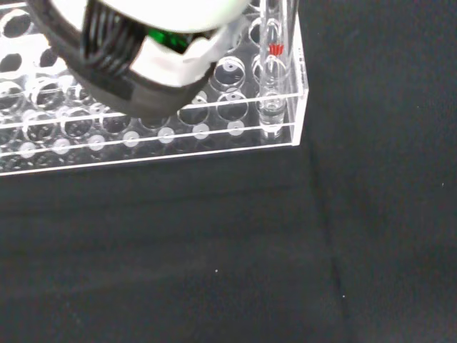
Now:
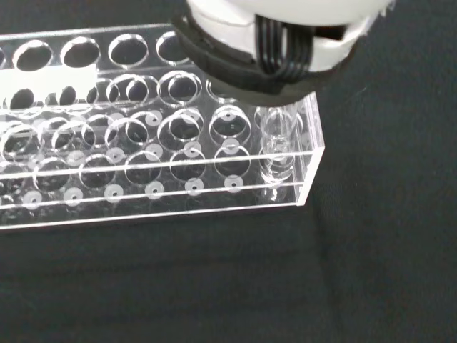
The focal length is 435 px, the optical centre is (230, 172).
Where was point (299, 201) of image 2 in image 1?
[294, 141]
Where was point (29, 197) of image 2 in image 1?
[60, 146]
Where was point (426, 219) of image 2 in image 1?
[408, 150]
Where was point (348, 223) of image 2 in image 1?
[338, 156]
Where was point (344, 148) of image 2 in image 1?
[335, 89]
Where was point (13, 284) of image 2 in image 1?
[53, 219]
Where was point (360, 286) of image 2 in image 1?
[348, 210]
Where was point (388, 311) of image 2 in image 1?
[372, 229]
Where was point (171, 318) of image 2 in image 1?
[187, 241]
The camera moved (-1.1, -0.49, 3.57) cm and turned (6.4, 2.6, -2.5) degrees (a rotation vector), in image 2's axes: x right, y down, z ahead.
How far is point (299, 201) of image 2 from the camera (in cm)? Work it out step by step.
In image 1: (294, 141)
Lens distortion: small
Corrected for the turn = (294, 141) rotated by (-6.4, -2.6, 2.5) degrees = (274, 192)
Shift in x = 274 - 299 = -25 px
Pixels from centre = 274 - 230 = 44 px
Depth = (focal length * move right - pixels from centre * move ahead) / shift = (435 * (-1.1) - 44 * 3.57) / (-25) = (-478.5 - 157.08) / (-25) = -635.58 / (-25) = 25.4 cm
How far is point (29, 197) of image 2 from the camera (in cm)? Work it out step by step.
In image 1: (60, 146)
Lens distortion: small
Corrected for the turn = (60, 146) rotated by (-6.4, -2.6, 2.5) degrees = (37, 187)
Shift in y = 187 - 197 = -10 px
Pixels from centre = 187 - 172 = 15 px
Depth = (focal length * move down - pixels from centre * move ahead) / shift = (435 * (-0.49) - 15 * 3.57) / (-10) = (-213.15 - 53.55) / (-10) = -266.7 / (-10) = 26.7 cm
